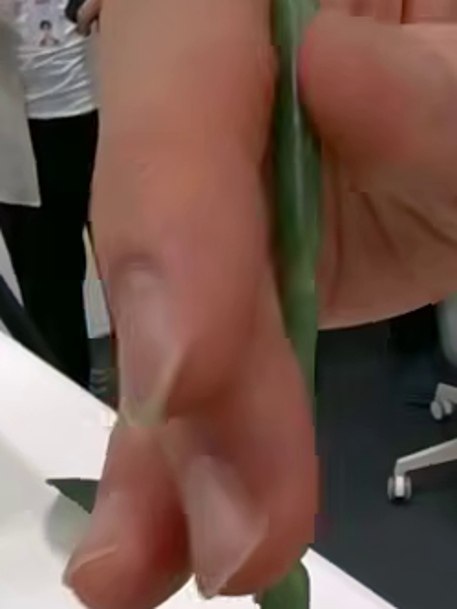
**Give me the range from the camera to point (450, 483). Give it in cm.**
Roughly 172.9 centimeters.

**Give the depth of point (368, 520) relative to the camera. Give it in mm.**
Roughly 1638 millimeters.

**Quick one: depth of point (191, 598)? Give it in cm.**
Roughly 48.5 centimeters.

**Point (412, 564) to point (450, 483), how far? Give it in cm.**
Roughly 31.0 centimeters.

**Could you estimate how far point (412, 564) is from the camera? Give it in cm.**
Roughly 148.9 centimeters.

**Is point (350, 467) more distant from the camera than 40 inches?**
Yes.

